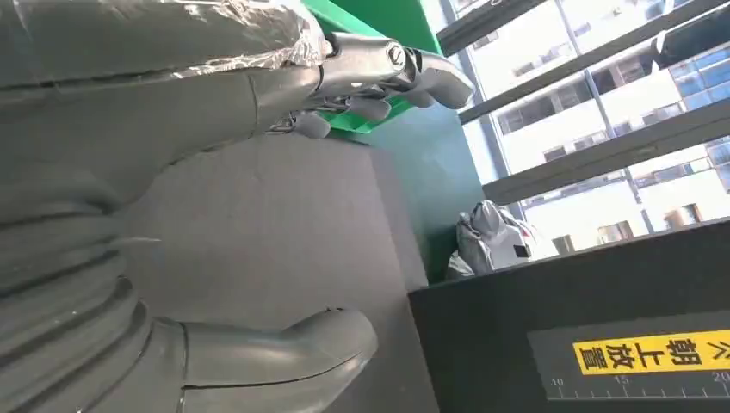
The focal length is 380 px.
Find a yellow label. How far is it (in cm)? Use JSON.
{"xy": [685, 352], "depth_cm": 22.6}
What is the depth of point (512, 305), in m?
0.288
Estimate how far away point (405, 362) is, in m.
0.309
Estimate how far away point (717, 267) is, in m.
0.218
